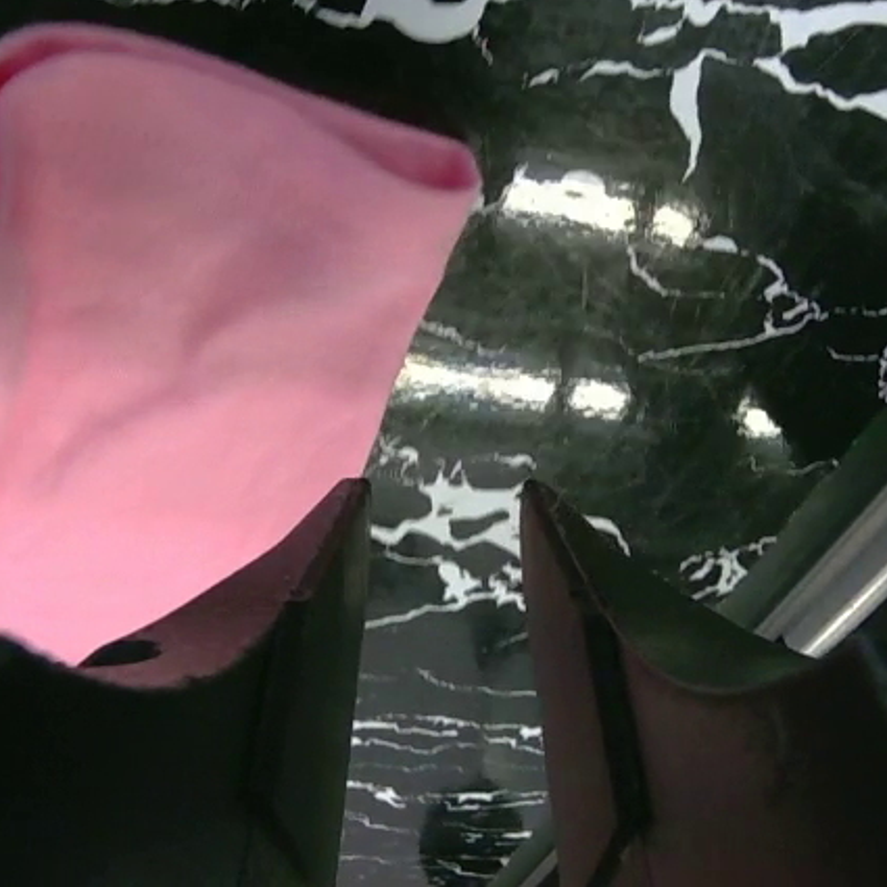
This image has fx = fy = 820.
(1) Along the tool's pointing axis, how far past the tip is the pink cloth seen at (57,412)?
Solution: 2.9 cm along the approach axis.
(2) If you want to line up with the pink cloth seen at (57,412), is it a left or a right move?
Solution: Easy: left.
